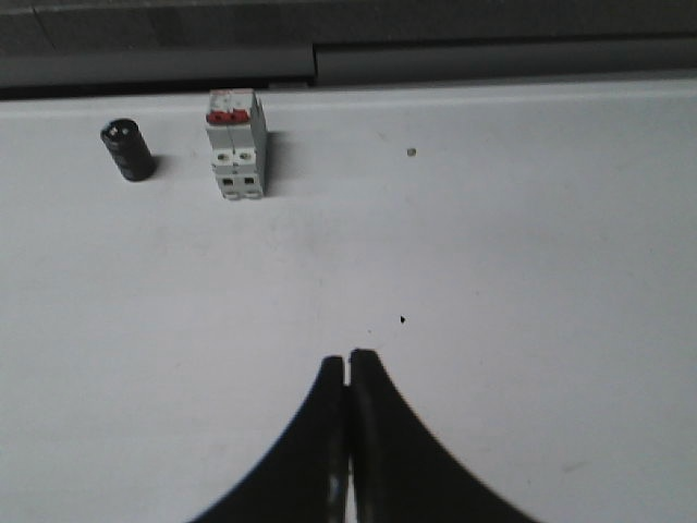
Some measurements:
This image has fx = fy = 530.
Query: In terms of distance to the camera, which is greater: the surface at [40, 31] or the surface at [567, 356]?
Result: surface at [40, 31]
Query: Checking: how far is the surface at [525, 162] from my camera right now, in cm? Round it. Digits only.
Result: 47
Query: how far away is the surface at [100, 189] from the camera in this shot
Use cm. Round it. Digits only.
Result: 47
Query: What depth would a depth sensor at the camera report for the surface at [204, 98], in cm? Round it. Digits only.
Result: 53
